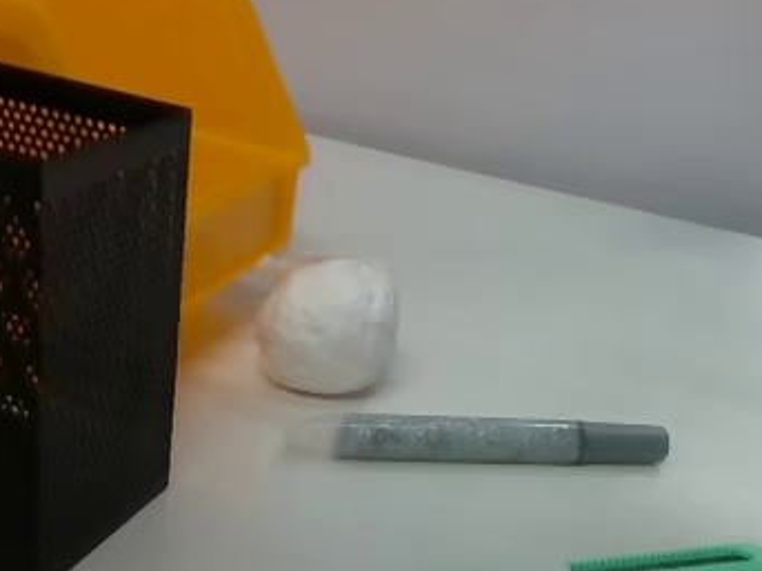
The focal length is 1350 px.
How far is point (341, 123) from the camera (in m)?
0.833
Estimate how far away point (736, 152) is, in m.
0.801
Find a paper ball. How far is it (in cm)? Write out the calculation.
Pixel: (327, 323)
Endpoints: (256, 327), (396, 327)
Size in the image = 396 - 256 = 140 px
True size ≈ 4.8 cm
Depth = focal length × true size / size in the image = 1350 × 4.8 / 140 = 46.3 cm
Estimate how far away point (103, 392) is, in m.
0.340
